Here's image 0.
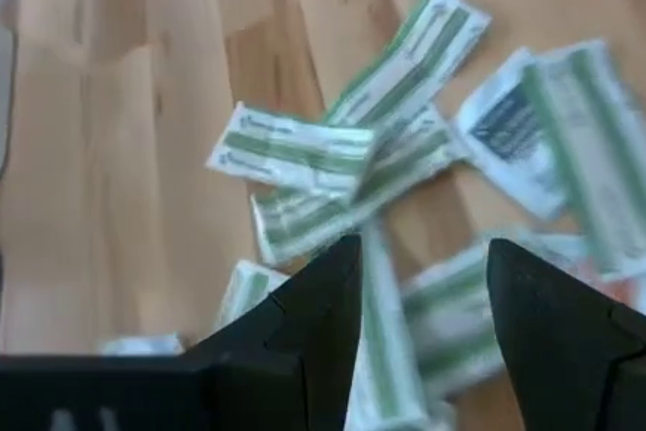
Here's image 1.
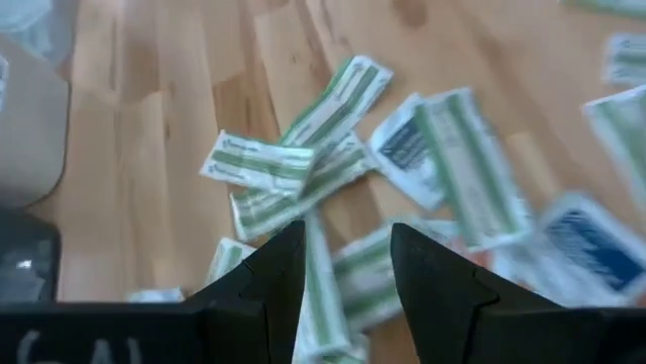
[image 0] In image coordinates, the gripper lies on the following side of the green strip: left.
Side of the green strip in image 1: right.
